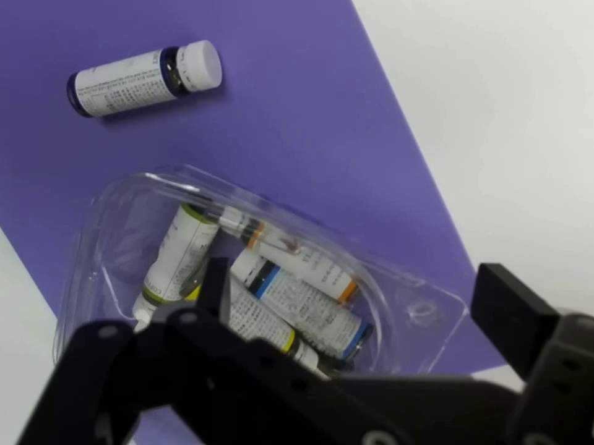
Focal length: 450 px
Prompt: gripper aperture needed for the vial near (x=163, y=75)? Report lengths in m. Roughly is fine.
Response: Approx. 0.02 m

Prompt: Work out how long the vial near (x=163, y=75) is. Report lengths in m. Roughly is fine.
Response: Approx. 0.08 m

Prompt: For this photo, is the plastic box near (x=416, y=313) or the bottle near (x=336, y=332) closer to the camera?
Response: The plastic box

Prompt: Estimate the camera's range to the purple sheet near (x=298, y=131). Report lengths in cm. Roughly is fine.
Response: Approx. 23 cm

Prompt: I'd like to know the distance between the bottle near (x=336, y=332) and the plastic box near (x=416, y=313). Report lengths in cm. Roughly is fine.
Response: Approx. 7 cm

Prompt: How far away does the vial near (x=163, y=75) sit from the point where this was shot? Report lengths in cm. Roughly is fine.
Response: Approx. 22 cm

